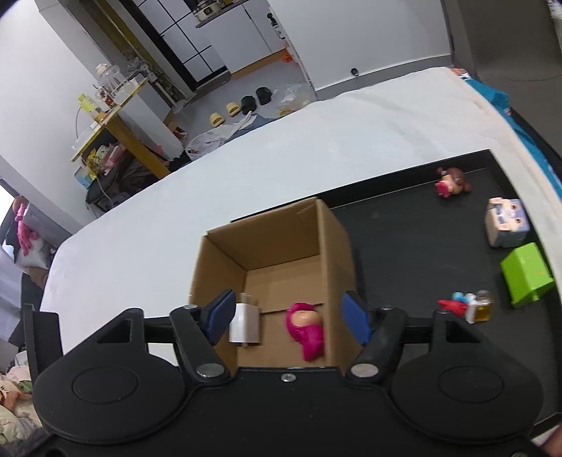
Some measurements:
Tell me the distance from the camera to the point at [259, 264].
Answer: Roughly 13.5 in from the viewpoint.
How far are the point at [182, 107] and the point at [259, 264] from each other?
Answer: Somewhere around 116.9 in.
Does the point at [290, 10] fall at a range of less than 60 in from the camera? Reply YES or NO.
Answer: YES
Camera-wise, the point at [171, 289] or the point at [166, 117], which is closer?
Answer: The point at [171, 289].
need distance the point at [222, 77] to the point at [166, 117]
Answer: That's roughly 31.1 in.
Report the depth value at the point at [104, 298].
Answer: Around 21.0 in.
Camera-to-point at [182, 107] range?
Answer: Roughly 103.1 in.
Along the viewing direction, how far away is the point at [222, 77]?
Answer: The camera is 101.6 in from the point at [222, 77].
